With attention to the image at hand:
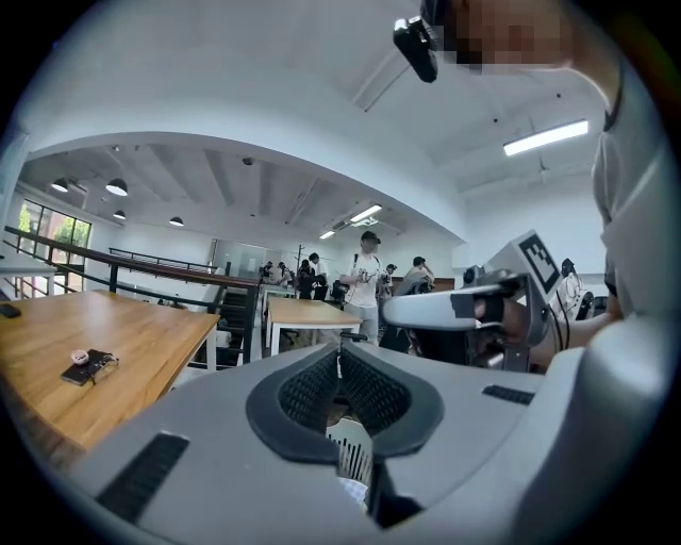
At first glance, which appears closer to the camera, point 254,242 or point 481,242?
point 481,242

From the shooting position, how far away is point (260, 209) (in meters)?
5.813

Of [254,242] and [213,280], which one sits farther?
[254,242]

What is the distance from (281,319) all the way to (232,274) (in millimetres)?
5868

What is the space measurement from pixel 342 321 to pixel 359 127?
2.263m

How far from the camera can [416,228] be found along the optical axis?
14.072 ft

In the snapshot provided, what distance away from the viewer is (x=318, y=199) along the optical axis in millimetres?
4844

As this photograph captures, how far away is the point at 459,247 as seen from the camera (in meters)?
2.860

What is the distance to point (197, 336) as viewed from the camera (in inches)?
20.68

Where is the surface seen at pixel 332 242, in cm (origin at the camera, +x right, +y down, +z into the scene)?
(-23.8, -112.5, 654.5)

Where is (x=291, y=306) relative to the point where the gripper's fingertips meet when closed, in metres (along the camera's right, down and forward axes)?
(-0.509, 0.337, 1.533)

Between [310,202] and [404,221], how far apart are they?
3083mm

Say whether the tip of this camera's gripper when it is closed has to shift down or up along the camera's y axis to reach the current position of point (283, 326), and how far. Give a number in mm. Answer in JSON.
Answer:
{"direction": "down", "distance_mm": 360}

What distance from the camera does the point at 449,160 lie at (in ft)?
6.736

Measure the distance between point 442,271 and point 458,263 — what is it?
614mm

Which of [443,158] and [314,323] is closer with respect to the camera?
[314,323]

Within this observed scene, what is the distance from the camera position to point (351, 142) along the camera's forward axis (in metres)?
1.567

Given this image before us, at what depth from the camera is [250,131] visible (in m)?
1.091

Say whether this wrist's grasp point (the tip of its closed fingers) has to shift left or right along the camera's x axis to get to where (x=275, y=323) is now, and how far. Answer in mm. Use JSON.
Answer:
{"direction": "left", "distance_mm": 457}

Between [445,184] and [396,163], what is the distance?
1.311 m

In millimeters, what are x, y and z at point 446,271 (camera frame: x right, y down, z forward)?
(2526, 62, 3338)

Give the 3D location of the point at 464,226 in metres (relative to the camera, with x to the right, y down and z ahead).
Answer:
(2.527, -0.866, 2.674)

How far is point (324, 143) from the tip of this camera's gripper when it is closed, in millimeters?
1897

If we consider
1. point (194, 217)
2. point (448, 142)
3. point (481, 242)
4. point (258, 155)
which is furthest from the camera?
point (194, 217)

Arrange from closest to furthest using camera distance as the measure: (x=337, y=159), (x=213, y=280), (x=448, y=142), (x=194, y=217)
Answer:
(x=213, y=280), (x=337, y=159), (x=448, y=142), (x=194, y=217)

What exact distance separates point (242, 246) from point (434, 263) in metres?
6.618

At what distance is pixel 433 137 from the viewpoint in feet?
6.336
